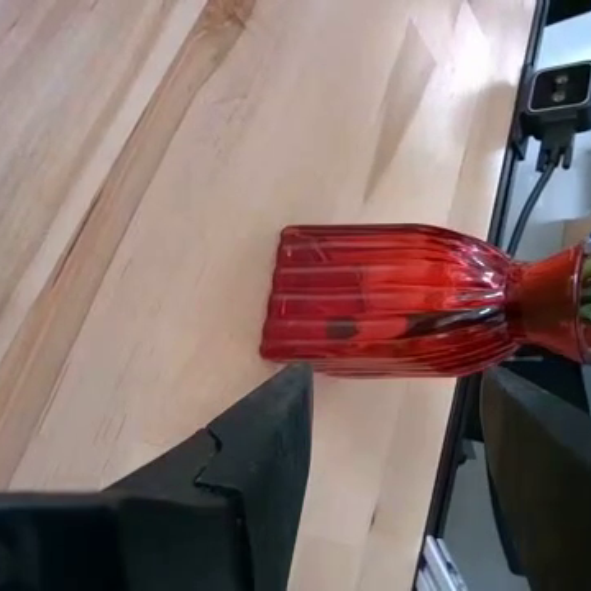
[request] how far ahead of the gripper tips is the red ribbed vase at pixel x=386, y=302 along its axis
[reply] 7 centimetres
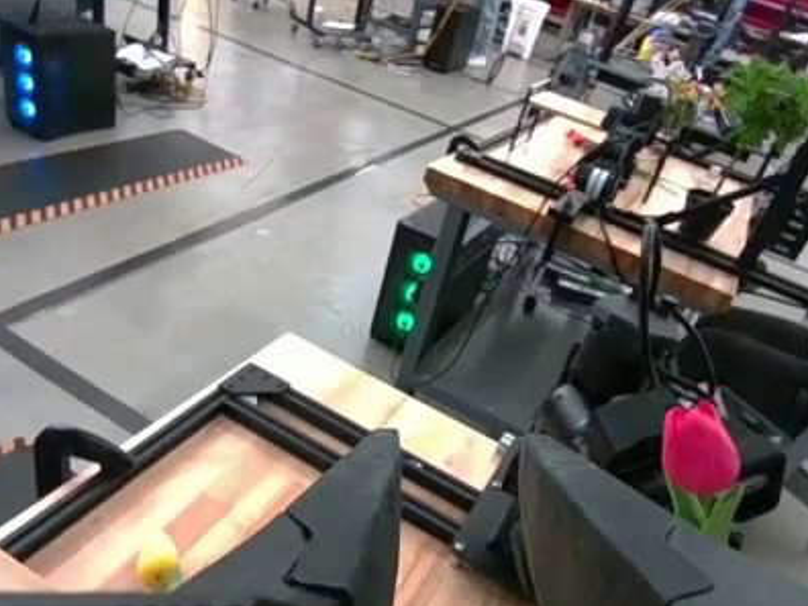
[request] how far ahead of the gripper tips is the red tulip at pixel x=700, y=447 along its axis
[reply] 19 centimetres
